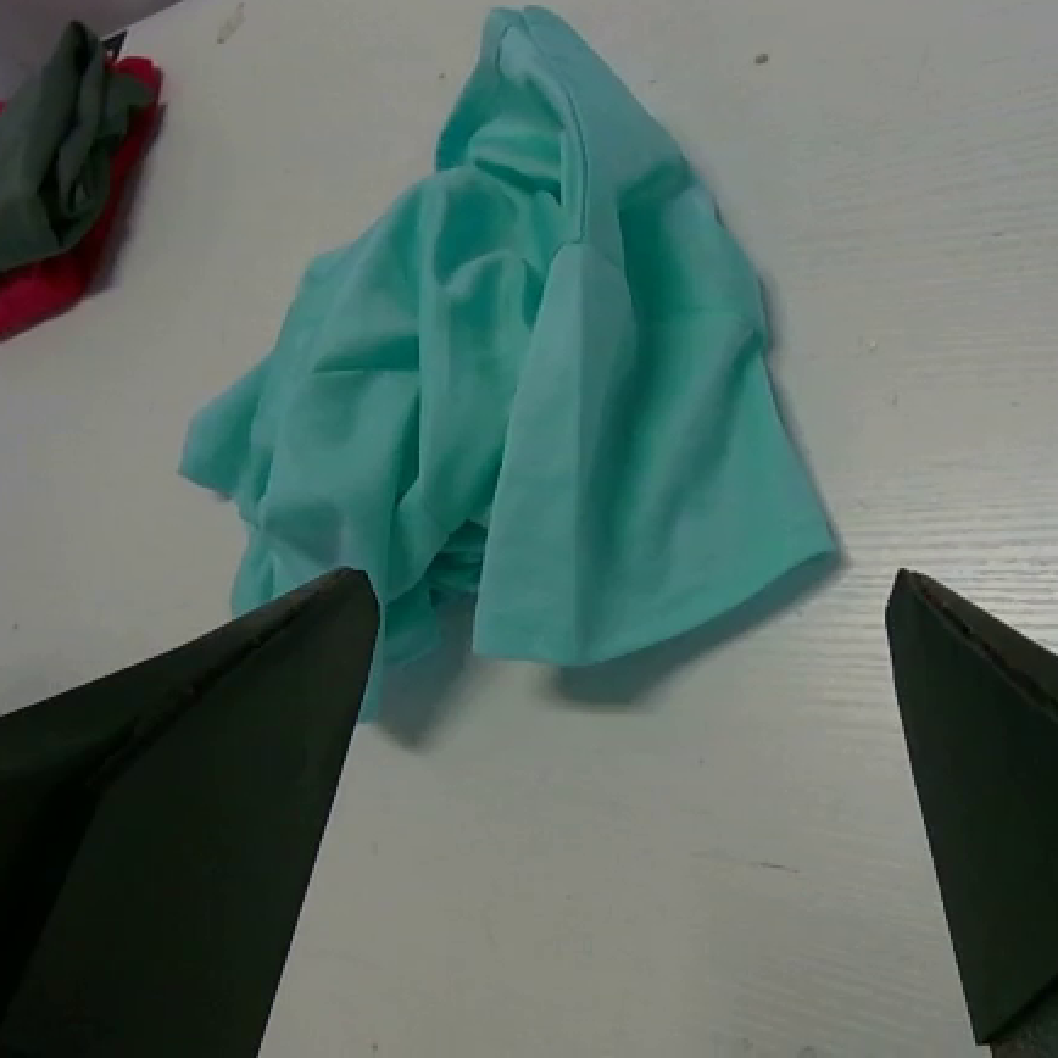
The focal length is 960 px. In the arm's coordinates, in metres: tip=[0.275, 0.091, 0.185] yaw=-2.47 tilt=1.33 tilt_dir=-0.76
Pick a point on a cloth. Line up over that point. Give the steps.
Cloth: at (510, 398)
Going straight down, the gripper lands at: (931, 739)
Error right in the image ≈ -0.123 m
Error up in the image ≈ 0.119 m
Image right, in the arm's axes = (cos(yaw), sin(yaw)) = (cos(-2.47), sin(-2.47)) = (-0.783, -0.622)
Image up, in the arm's axes = (-sin(yaw), cos(yaw)) = (0.622, -0.783)
Move = error right · image right + error up · image up = -0.123 · (-0.783, -0.622) + 0.119 · (0.622, -0.783) = (0.170, -0.017) m
New position = tip + move = (0.275, 0.091) + (0.170, -0.017) = (0.445, 0.074) m
Distance to move = √(0.170² + (-0.017)²) = 0.171 m
Lined up before the move (within 0.02 m)? 0.171 ≥ 0.02, so no
